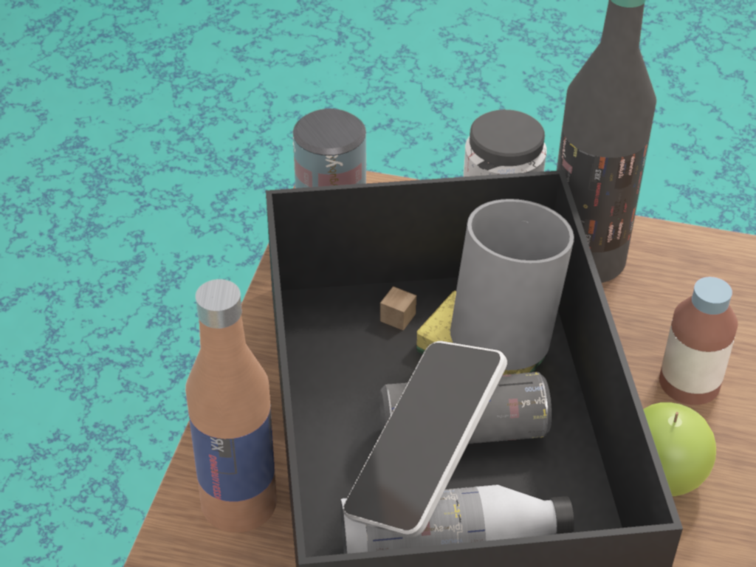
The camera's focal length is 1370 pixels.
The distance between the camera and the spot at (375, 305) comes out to 4.1 ft.
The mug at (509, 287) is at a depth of 3.6 ft.
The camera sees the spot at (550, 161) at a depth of 9.0 ft.
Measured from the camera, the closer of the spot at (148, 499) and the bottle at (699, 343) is the bottle at (699, 343).
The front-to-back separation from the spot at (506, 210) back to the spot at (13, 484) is 3.3 ft.
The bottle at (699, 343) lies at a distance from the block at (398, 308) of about 0.9 ft.
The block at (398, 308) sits 3.9 ft from the camera.
